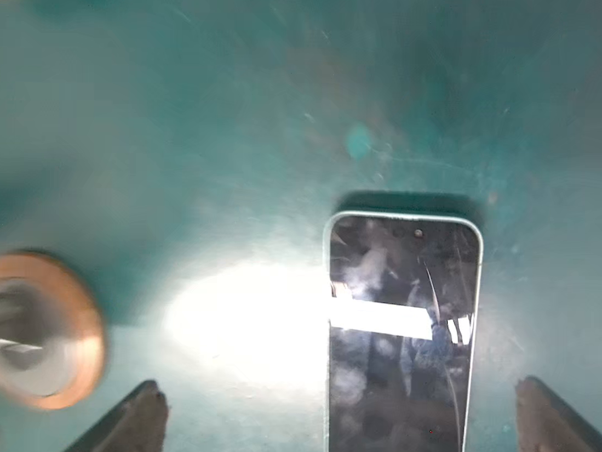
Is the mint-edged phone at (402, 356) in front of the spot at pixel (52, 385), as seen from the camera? Yes
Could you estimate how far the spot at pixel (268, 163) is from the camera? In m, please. 0.186 m from the camera.
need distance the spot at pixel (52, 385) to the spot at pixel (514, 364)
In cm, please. Looks like 26.5 cm.
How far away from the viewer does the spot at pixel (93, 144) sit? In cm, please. Close to 21.2 cm.
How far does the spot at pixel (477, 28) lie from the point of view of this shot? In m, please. The spot at pixel (477, 28) sits about 0.145 m away.
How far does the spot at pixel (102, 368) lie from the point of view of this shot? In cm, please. Its depth is about 24.9 cm.
